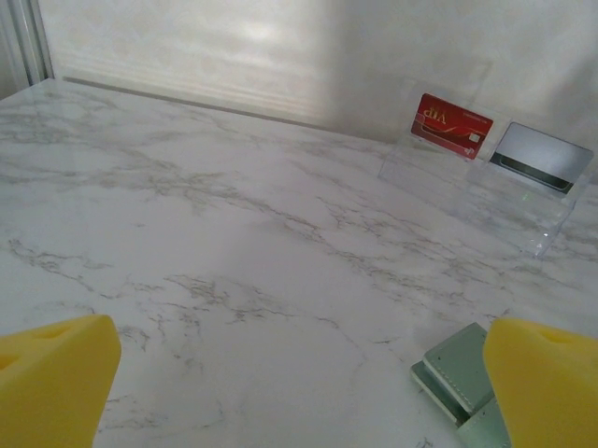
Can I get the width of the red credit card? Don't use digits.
fifty-one millimetres
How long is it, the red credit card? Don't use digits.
eighty-three millimetres
